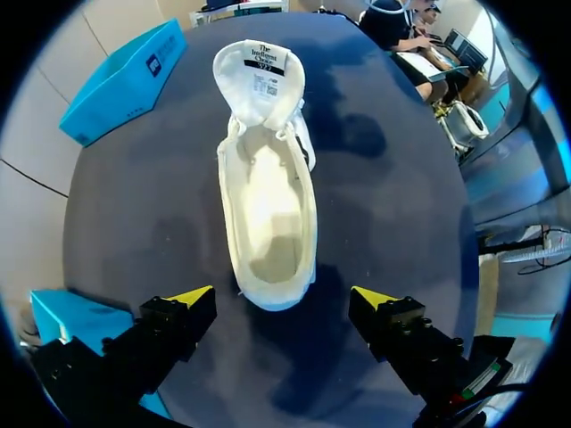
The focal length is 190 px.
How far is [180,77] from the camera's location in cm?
31.8

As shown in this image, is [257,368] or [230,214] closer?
[230,214]

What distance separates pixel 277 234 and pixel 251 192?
5.7 cm

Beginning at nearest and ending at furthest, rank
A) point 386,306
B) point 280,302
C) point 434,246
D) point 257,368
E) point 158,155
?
1. point 386,306
2. point 280,302
3. point 257,368
4. point 434,246
5. point 158,155

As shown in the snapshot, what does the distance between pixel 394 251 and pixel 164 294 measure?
0.327 meters

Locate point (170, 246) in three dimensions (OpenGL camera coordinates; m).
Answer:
(-0.157, -0.039, -0.228)

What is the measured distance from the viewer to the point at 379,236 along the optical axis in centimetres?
23.0

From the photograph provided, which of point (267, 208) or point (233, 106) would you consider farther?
point (267, 208)

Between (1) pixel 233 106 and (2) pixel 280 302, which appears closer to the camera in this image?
(2) pixel 280 302

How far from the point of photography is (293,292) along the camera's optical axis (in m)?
0.109

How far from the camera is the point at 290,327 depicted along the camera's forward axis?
0.206 metres

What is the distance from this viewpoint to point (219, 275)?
0.722ft

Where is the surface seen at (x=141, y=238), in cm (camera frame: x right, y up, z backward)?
(-21.9, -3.1, -23.0)

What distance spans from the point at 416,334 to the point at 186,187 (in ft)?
0.950

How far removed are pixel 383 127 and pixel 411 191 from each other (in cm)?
12.5

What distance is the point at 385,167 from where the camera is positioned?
0.832ft

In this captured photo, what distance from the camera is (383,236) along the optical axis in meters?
0.230

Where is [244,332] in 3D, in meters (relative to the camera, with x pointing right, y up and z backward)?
(-0.050, -0.144, -0.204)

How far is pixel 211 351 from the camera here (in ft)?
0.642

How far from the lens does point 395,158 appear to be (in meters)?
0.258

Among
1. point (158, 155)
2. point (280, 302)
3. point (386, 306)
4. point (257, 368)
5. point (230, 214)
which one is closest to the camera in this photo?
point (386, 306)

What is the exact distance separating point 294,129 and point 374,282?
0.671 ft

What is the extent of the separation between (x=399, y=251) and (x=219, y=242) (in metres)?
0.243
